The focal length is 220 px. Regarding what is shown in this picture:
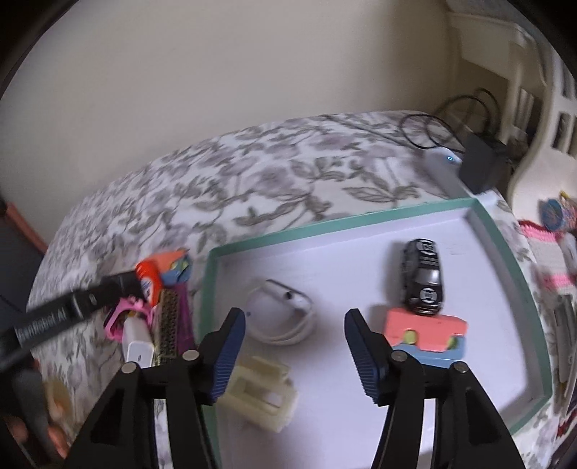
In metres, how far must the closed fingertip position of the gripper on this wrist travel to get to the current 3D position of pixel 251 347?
0.068

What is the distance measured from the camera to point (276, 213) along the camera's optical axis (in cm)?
25.2

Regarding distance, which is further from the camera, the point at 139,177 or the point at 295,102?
the point at 139,177

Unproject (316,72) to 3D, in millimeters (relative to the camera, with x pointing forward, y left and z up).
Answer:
(332, -49, 363)

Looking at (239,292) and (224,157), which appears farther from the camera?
(224,157)

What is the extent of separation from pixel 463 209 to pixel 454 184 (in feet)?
0.123

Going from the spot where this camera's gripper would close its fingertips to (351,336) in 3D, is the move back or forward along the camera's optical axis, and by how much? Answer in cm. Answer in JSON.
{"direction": "back", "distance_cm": 2.6}

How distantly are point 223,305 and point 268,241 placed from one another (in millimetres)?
74

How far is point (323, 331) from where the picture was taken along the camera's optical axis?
168 millimetres

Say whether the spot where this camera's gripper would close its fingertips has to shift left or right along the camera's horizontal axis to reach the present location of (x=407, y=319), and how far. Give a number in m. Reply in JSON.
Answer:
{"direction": "right", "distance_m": 0.081}

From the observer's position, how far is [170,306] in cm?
18.3

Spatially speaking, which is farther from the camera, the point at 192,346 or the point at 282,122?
the point at 282,122

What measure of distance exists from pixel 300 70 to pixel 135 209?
421 millimetres

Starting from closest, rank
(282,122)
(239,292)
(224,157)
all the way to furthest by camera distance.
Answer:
(239,292) → (224,157) → (282,122)

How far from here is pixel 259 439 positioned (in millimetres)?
127

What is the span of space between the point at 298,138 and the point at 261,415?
1.242 feet

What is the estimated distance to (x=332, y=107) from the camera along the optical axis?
1.271ft

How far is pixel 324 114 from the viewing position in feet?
1.306

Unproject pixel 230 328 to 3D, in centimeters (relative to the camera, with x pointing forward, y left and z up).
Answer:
(9.4, 2.8, -3.4)

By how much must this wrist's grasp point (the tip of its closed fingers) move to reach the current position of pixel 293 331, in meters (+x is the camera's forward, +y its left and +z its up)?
(0.024, 0.000, -0.019)

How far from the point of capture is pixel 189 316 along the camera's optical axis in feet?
0.647

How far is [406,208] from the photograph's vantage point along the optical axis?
0.607ft

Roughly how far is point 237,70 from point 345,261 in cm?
43.0

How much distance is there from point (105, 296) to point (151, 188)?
10.85 inches

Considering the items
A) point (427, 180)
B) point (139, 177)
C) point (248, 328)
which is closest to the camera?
point (248, 328)

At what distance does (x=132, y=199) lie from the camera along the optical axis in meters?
0.369

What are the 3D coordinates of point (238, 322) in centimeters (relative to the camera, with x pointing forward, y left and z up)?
(10.4, 2.7, -3.3)
